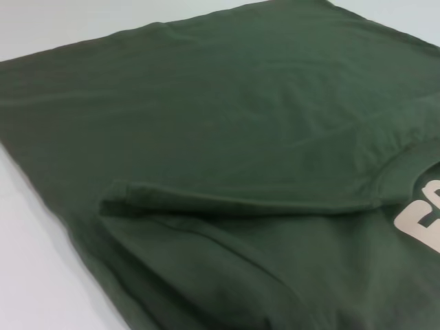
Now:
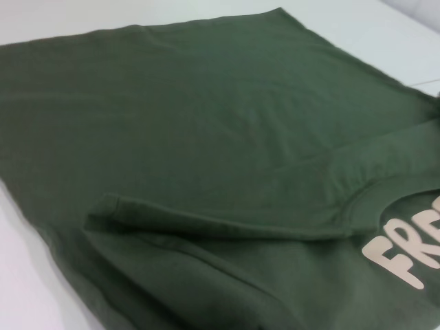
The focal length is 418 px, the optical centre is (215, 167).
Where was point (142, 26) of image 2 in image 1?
[163, 23]
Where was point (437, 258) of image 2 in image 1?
out of view
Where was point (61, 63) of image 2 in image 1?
[84, 66]
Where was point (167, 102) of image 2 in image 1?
[190, 93]
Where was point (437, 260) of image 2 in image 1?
out of view
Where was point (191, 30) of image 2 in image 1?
[213, 21]
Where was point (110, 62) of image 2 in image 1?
[132, 60]
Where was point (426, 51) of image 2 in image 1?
out of view
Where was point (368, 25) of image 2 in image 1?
out of view
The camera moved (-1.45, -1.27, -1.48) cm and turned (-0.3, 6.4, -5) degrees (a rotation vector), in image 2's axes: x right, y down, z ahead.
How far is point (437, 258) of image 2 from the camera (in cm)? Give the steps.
Same point in image 1: out of view, so can't triangulate
Estimated depth ≈ 32.0 cm
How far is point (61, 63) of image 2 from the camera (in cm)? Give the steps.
Same point in image 1: (84, 66)
Lens distortion: small
With the camera's turn undone = (84, 66) rotated by (0.3, -6.4, 5) degrees = (40, 46)
Parallax in x = 40 - 61 = -21 px
Pixels from centre = 40 - 215 = -175 px
Depth = (focal length × move right - pixels from centre × move ahead) / parallax = (418 × (-1.45) - (-175) × (-1.48)) / (-21) = (-606.1 - 259) / (-21) = -865.1 / (-21) = 41.2 cm
